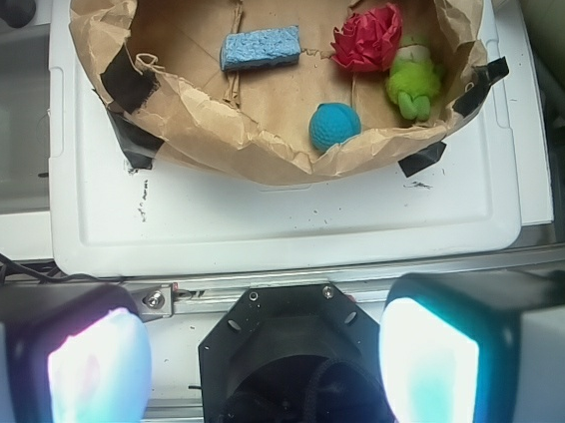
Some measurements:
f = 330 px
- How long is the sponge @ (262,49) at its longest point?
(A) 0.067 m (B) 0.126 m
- (A)
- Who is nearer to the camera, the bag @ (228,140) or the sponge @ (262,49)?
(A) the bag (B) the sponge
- (A)
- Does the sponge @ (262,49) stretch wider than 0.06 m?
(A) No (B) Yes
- (A)
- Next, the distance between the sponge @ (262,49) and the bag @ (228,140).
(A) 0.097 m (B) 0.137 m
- (B)
